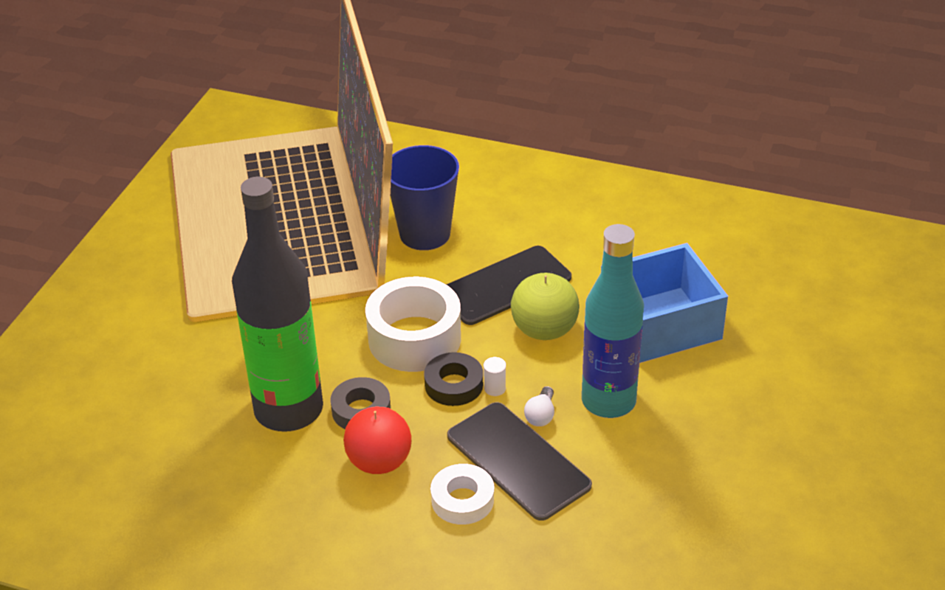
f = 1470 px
Prompt: Let me know whether the bulb at 540,408 is farther from the camera than 0.8 meters. Yes or no?
Response: yes

Prompt: how far between the bulb at 540,408 and the phone at 520,461
Give it in meters.
Response: Close to 0.06 meters.

Prompt: How far away from the viewer does the spot at pixel 791,424 sit (meters)?
Response: Maybe 1.57 meters.

Prompt: What distance separates the spot at pixel 448,186 from the camera (meters)?
Response: That's 1.73 meters.

Prompt: Is the cylinder at 495,376 more distant from the camera than 4 meters? Yes or no?
Response: no

Prompt: Guess how far the spot at pixel 111,426 is from the lens. Give it in meters.
Response: That's 1.58 meters.

